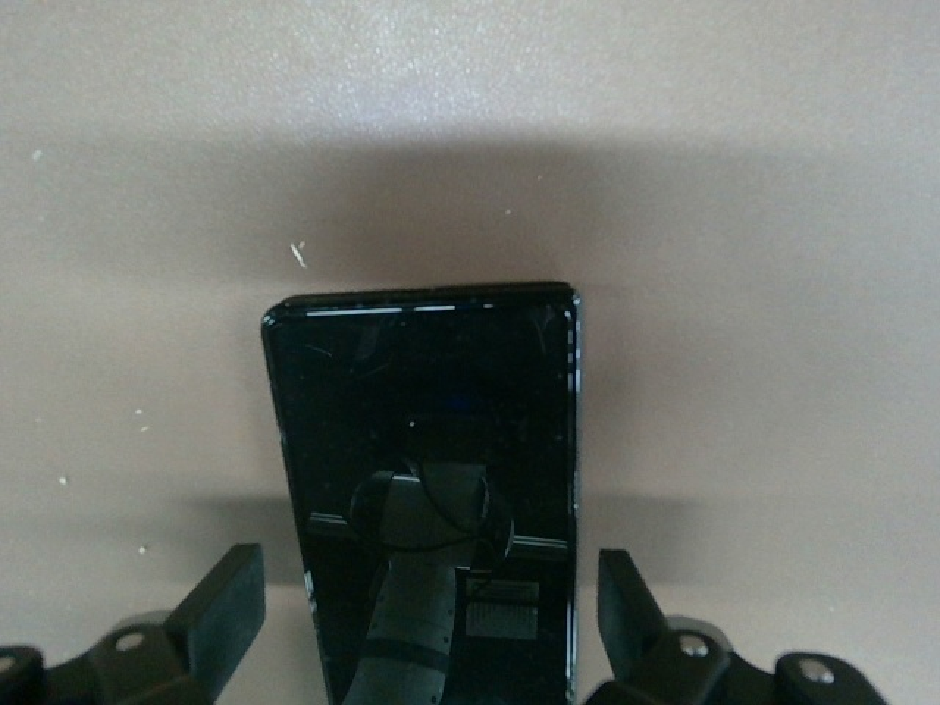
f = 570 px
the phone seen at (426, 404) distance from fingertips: 6.0 centimeters
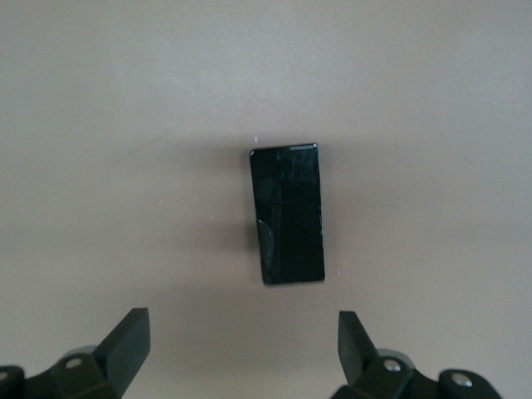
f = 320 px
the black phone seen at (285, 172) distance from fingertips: 19.0 centimeters
